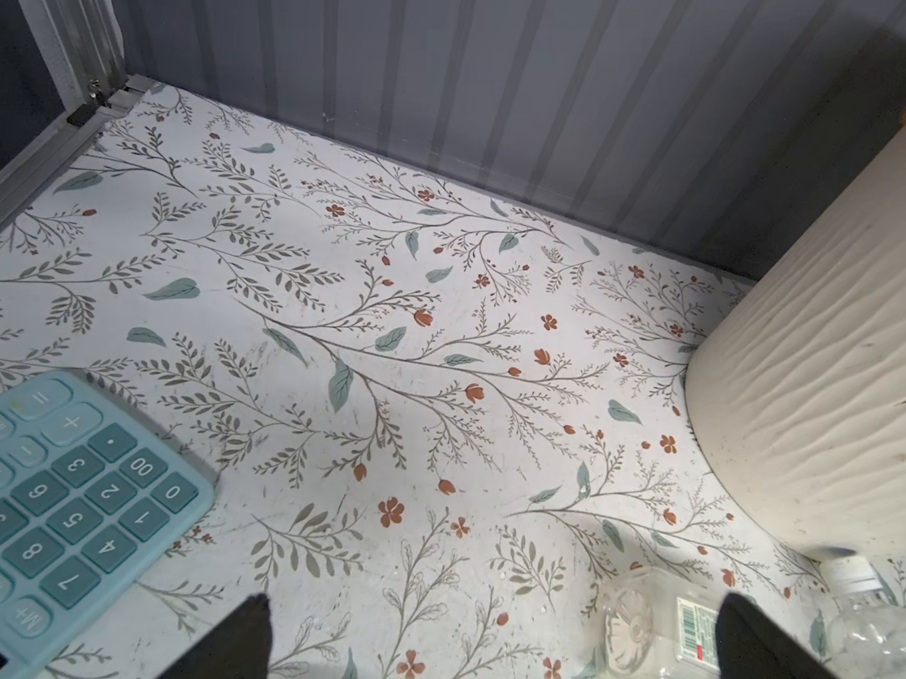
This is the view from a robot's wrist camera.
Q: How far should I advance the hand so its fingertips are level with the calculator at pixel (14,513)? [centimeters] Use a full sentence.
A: The forward offset of the calculator at pixel (14,513) from the gripper's fingertips along the approach axis is 9.7 centimetres.
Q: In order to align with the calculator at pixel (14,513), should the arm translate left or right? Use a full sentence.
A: With the gripper as reference, the calculator at pixel (14,513) sits to the left.
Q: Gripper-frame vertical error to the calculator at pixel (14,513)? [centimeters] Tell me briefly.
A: The gripper should go 6.2 centimetres down.
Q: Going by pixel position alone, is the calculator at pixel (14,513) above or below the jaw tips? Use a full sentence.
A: In the image, the calculator at pixel (14,513) is above the jaw tips.
